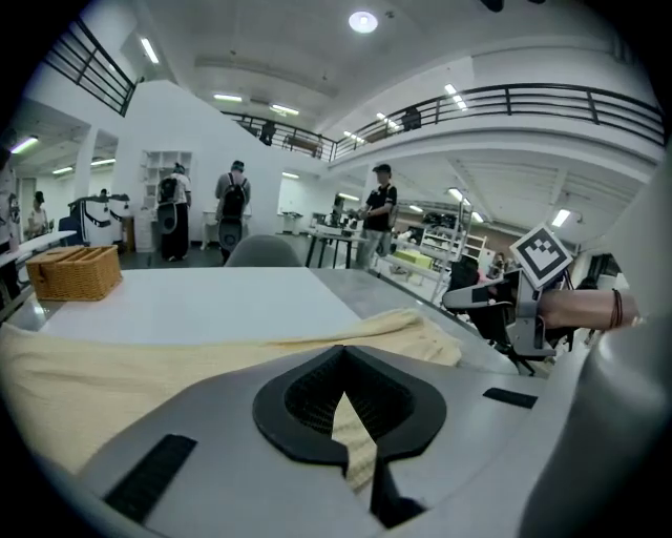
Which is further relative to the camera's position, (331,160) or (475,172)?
(331,160)

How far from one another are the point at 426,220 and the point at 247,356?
2.84m

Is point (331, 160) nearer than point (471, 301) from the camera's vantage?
No

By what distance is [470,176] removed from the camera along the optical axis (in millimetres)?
2636

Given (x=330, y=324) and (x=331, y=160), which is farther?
(x=331, y=160)

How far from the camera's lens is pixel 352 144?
426.5cm

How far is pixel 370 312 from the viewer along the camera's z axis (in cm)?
37.8

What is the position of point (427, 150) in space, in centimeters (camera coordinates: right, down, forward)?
(143.4, -193.3, 208.5)

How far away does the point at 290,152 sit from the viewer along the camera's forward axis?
4246 millimetres

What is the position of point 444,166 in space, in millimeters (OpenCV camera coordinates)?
(1985, -1940, 2426)

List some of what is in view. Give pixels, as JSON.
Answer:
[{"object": "pants", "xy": [116, 374]}]

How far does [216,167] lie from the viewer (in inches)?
94.38

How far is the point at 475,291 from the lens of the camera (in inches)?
7.40

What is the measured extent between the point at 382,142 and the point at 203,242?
4153mm

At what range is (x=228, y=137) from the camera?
228.6cm

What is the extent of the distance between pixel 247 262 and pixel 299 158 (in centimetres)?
526.3

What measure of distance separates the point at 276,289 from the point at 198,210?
3.58 m

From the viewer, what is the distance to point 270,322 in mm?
277
